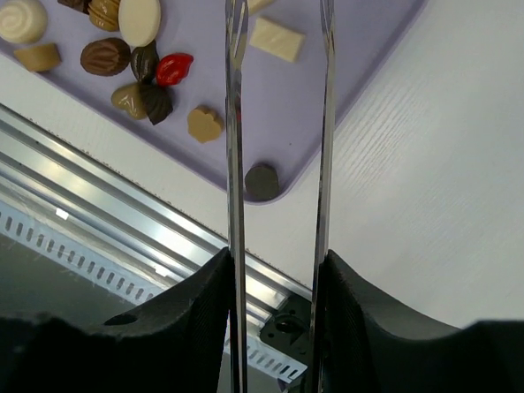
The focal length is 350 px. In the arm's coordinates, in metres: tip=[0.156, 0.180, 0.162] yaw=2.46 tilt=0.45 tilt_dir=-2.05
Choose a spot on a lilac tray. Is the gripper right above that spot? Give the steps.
Lilac tray: pixel (281, 92)
Spot straight below the gripper: (298, 158)
Gap right in the image ≈ -0.014 m
Gap up in the image ≈ 0.052 m
Image right, in the arm's axes = (cos(yaw), sin(yaw)) = (cos(2.46), sin(2.46)) = (-0.777, 0.630)
Image up, in the arm's axes = (-sin(yaw), cos(yaw)) = (-0.630, -0.777)
Move = gap right * image right + gap up * image up = -0.014 * (-0.777, 0.630) + 0.052 * (-0.630, -0.777) = (-0.022, -0.049) m
Goal = tip + move = (0.156, 0.180) + (-0.022, -0.049) = (0.134, 0.131) m
Distance to move = sqrt((-0.022)^2 + (-0.049)^2) = 0.054 m
Lined up (within 0.02 m)? 0.054 >= 0.02, so no
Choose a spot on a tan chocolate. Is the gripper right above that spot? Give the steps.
Tan chocolate: pixel (41, 57)
Spot straight below the gripper: (298, 158)
Gap right in the image ≈ -0.187 m
Gap up in the image ≈ 0.075 m
Image right, in the arm's axes = (cos(yaw), sin(yaw)) = (cos(2.46), sin(2.46)) = (-0.777, 0.630)
Image up, in the arm's axes = (-sin(yaw), cos(yaw)) = (-0.630, -0.777)
Move = gap right * image right + gap up * image up = -0.187 * (-0.777, 0.630) + 0.075 * (-0.630, -0.777) = (0.098, -0.176) m
Goal = tip + move = (0.156, 0.180) + (0.098, -0.176) = (0.254, 0.004) m
Distance to move = sqrt(0.098^2 + (-0.176)^2) = 0.201 m
Lined up (within 0.02 m)? 0.201 >= 0.02, so no
